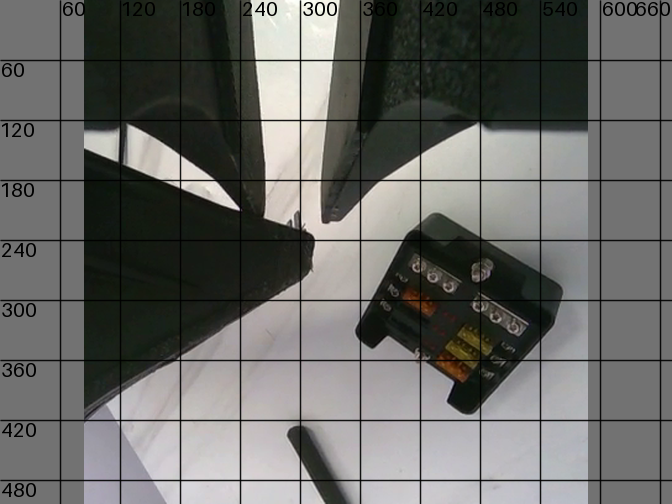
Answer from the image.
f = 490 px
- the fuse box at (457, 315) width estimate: 8.5 centimetres
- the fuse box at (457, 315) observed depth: 26.9 centimetres
